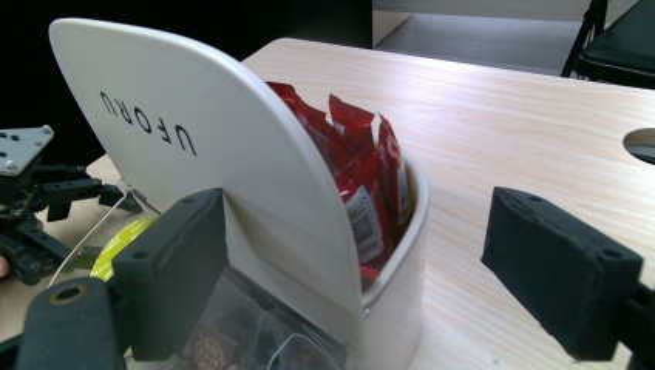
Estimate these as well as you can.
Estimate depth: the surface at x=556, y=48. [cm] 148.7 cm.
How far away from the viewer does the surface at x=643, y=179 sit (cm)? 26.3 cm.
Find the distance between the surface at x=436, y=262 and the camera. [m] 0.252 m.
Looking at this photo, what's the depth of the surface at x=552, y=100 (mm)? 347 mm.
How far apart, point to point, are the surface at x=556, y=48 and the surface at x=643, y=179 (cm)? 157.1 cm.
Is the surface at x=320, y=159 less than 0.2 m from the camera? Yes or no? Yes.
